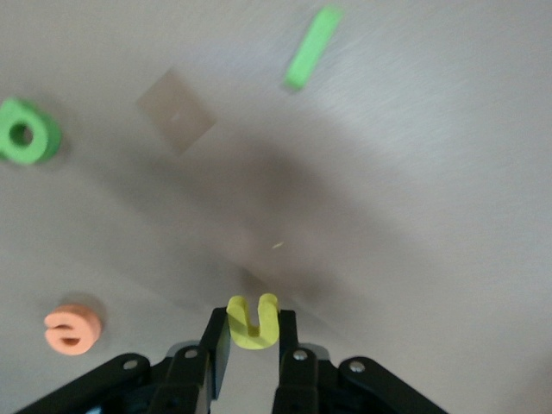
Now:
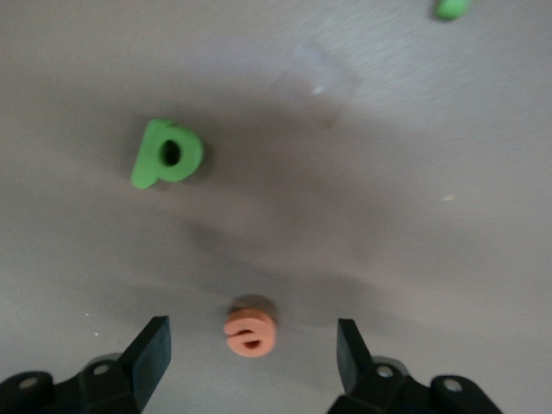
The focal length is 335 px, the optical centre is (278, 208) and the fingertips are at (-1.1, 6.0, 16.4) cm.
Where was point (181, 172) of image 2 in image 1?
[28, 155]
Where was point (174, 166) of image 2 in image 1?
[23, 148]
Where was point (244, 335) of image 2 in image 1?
[63, 330]
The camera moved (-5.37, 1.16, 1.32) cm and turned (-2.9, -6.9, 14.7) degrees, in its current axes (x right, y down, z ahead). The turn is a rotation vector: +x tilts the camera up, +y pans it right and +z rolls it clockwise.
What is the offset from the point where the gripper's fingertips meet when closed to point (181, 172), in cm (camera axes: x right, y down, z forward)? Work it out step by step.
In image 1: (28, 155)
Lens distortion: small
With the camera's turn undone = (28, 155) rotated by (2.9, 6.9, -14.7) degrees = (78, 198)
Parallax in x = 78 - 181 = -103 px
Pixels from centre = 78 - 278 = -200 px
Depth = (focal length * move right - pixels from centre * move ahead) / parallax = (335 * (-5.37) - (-200) * 1.32) / (-103) = (-1798.95 - (-264)) / (-103) = -1534.95 / (-103) = 14.9 cm
Right of the camera = (x - centre x) * depth / focal length = (181 - 278) * 14.9 / 335 = -4.3 cm
Down from the camera = (y - centre y) * depth / focal length = (172 - 208) * 14.9 / 335 = -1.6 cm
Offset = (right, down, depth) - fingertips = (-4.3, -1.6, 14.9) - (-1.1, 6.0, 16.4) = (-3.2, -7.6, -1.5) cm
Between the fingers? no
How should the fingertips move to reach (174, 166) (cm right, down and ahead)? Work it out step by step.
In image 1: (23, 148)
Lens distortion: small
With the camera's turn undone = (23, 148) rotated by (2.9, 6.9, -14.7) degrees = (72, 193)
Parallax in x = 72 - 174 = -102 px
Pixels from centre = 72 - 278 = -206 px
Depth = (focal length * move right - pixels from centre * move ahead) / parallax = (335 * (-5.37) - (-206) * 1.32) / (-102) = (-1798.95 - (-271.92)) / (-102) = -1527.03 / (-102) = 15.0 cm
Right of the camera = (x - centre x) * depth / focal length = (174 - 278) * 15.0 / 335 = -4.7 cm
Down from the camera = (y - centre y) * depth / focal length = (166 - 208) * 15.0 / 335 = -1.9 cm
Offset = (right, down, depth) - fingertips = (-4.7, -1.9, 15.0) - (-1.1, 6.0, 16.4) = (-3.6, -7.9, -1.4) cm
Between the fingers? no
